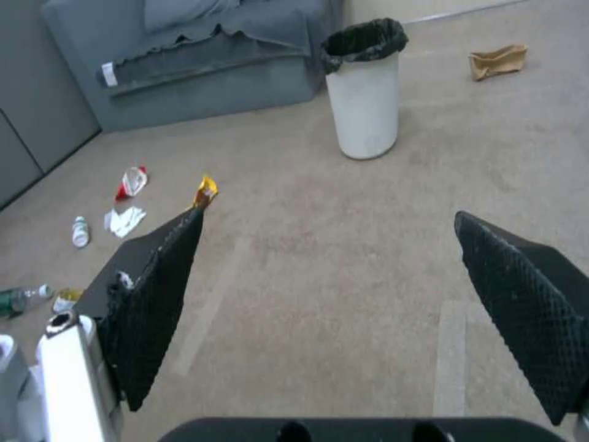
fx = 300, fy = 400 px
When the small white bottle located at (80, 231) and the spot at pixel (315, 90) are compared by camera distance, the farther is the spot at pixel (315, 90).
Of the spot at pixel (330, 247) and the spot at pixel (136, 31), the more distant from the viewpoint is the spot at pixel (136, 31).
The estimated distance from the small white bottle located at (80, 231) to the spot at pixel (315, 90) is 1.05 m.
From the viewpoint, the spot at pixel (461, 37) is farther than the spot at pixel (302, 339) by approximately 0.78 m.
